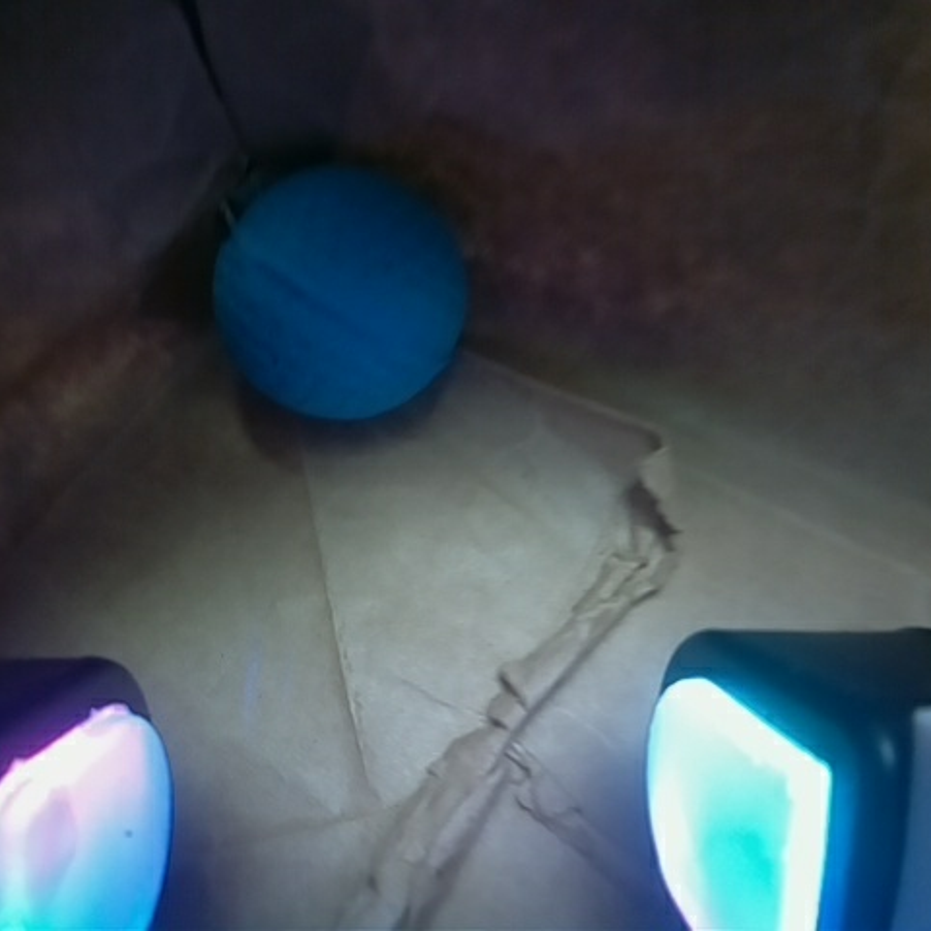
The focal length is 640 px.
The physical width of the blue ball at pixel (338,282) comes out to 4 cm.
